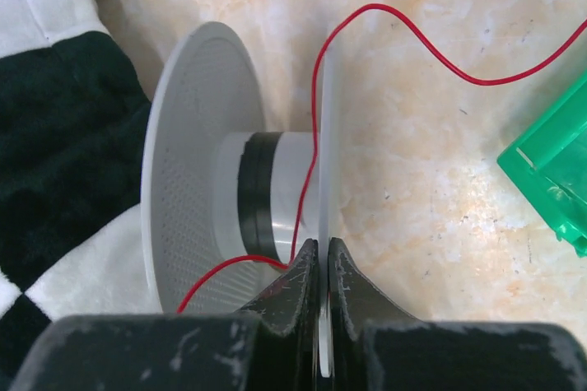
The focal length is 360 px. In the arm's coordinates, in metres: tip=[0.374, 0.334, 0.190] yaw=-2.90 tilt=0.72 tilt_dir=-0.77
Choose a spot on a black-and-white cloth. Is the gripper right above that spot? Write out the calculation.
Black-and-white cloth: at (67, 102)
Where the gripper would land: (413, 171)
Error right in the picture ≈ -0.234 m
Error up in the picture ≈ 0.054 m
Picture right, in the arm's axes = (cos(yaw), sin(yaw)) = (cos(-2.90), sin(-2.90)) = (-0.971, -0.239)
Picture up, in the arm's axes = (-sin(yaw), cos(yaw)) = (0.239, -0.971)
Move = error right · picture right + error up · picture up = -0.234 · (-0.971, -0.239) + 0.054 · (0.239, -0.971) = (0.240, 0.003) m
New position = tip + move = (0.374, 0.334) + (0.240, 0.003) = (0.614, 0.337) m
Length of the move = √(0.240² + 0.003²) = 0.240 m
Lined up (within 0.02 m)? 0.240 ≥ 0.02, so no
